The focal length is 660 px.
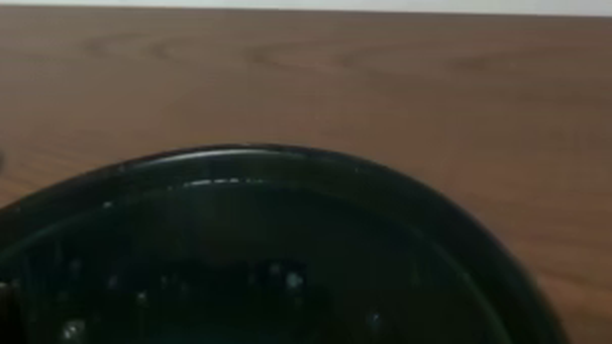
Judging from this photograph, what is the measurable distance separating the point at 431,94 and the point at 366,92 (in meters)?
0.053

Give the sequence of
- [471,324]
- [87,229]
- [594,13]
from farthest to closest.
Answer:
[594,13] > [87,229] > [471,324]

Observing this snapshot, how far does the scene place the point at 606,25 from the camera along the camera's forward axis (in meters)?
0.555

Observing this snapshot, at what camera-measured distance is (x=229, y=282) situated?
1.203 ft

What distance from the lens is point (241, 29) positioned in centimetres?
68.2

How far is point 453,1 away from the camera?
2.025 feet

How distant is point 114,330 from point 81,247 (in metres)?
0.079

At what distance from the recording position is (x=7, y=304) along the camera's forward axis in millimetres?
98

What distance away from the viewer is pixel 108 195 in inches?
17.26

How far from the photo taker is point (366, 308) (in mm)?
333

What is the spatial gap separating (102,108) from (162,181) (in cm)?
17.3

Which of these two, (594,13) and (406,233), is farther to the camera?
(594,13)

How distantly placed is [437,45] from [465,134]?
15.1cm

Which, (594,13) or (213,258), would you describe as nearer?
(213,258)

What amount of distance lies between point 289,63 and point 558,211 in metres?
0.298

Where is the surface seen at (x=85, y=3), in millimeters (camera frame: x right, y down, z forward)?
(-277, -214, 822)

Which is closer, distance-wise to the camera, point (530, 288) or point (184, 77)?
point (530, 288)

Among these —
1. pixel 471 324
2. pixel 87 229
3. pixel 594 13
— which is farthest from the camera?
pixel 594 13

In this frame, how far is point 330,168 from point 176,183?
103mm

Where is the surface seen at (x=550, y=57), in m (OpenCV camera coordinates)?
(0.201, -0.094, 0.523)

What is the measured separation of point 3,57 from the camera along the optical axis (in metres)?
0.730

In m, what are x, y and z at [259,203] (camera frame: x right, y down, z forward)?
(-0.028, 0.019, 0.417)

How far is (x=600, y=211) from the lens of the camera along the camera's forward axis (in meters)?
0.365
